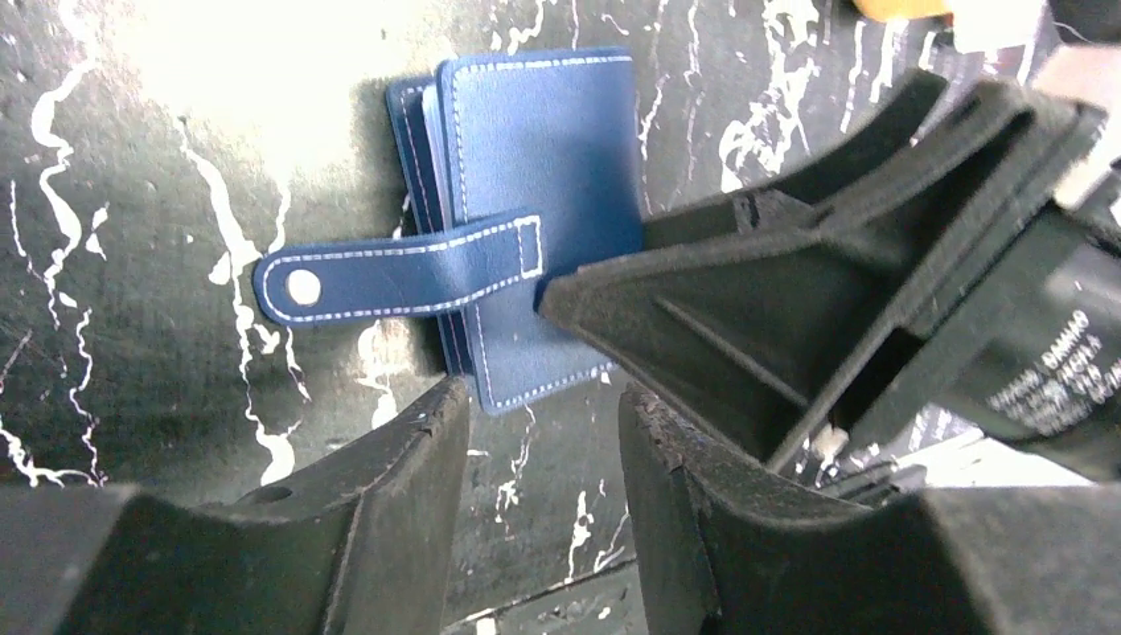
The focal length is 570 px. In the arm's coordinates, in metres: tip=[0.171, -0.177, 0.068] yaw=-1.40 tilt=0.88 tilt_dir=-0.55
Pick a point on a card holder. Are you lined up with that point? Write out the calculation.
Card holder: at (516, 126)
Spot straight below the gripper: (476, 361)
Gap right in the image ≈ 0.009 m
Gap up in the image ≈ 0.068 m
Image right, in the arm's axes = (cos(yaw), sin(yaw)) = (cos(-1.40), sin(-1.40)) = (0.170, -0.985)
Image up, in the arm's axes = (-sin(yaw), cos(yaw)) = (0.985, 0.170)
Move = gap right × image right + gap up × image up = 0.009 × (0.170, -0.985) + 0.068 × (0.985, 0.170) = (0.069, 0.003) m
Target = tip + move = (0.171, -0.177) + (0.069, 0.003) = (0.240, -0.174) m
Length of the move = √(0.069² + 0.003²) = 0.069 m
Lined up (within 0.02 m)? 0.069 ≥ 0.02, so no
